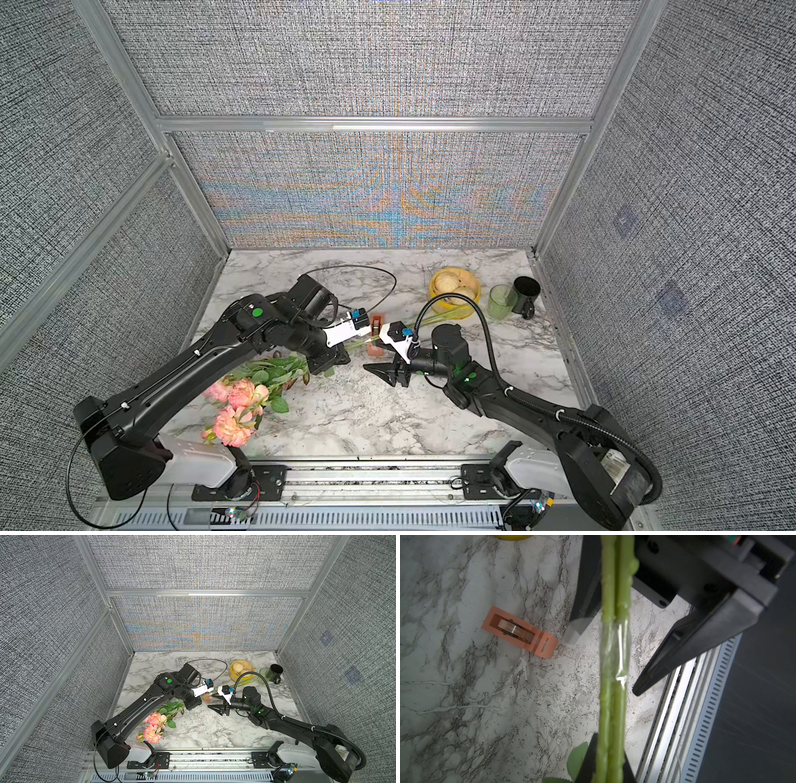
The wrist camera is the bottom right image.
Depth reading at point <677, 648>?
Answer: About 3.3 inches.
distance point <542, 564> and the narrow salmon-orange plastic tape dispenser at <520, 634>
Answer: About 6.5 inches.
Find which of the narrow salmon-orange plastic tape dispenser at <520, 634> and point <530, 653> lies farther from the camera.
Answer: Point <530, 653>.
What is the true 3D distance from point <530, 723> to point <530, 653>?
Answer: About 5.3 inches.
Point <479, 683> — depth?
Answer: About 10.9 inches.
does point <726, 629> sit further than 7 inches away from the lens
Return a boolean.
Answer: False
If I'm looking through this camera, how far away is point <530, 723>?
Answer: About 11.2 inches.
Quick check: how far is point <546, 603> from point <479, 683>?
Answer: About 8.1 inches.
